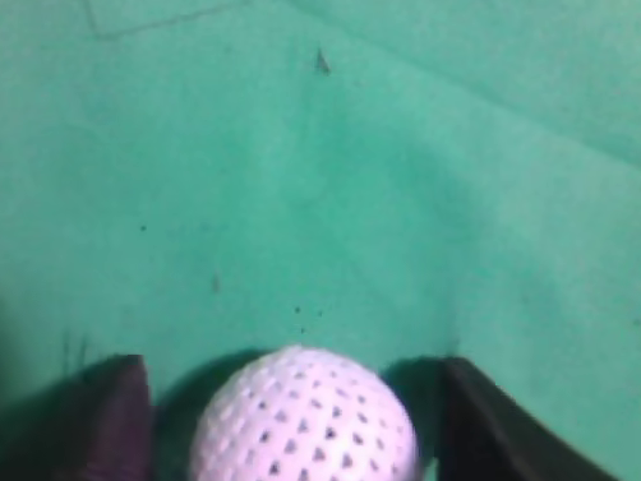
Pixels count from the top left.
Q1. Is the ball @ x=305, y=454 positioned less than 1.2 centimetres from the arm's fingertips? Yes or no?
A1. No

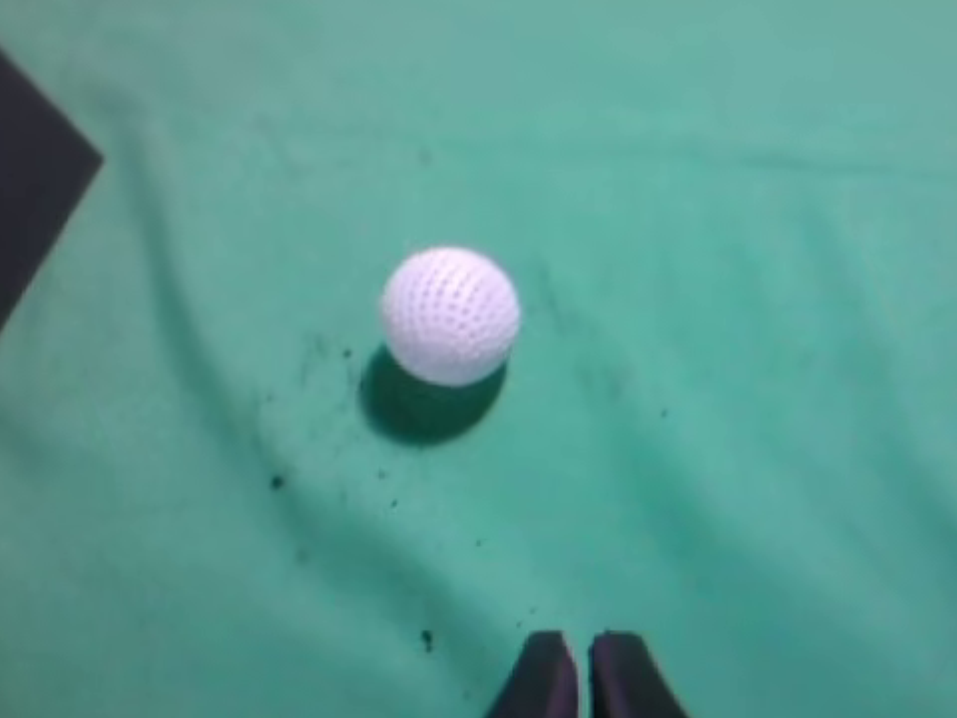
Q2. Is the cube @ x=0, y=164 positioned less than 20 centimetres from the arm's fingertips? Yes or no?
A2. No

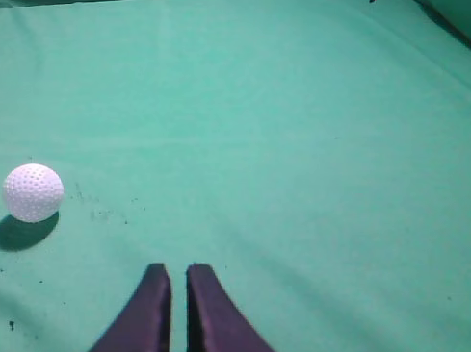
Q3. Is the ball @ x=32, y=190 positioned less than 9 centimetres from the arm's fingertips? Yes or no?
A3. No

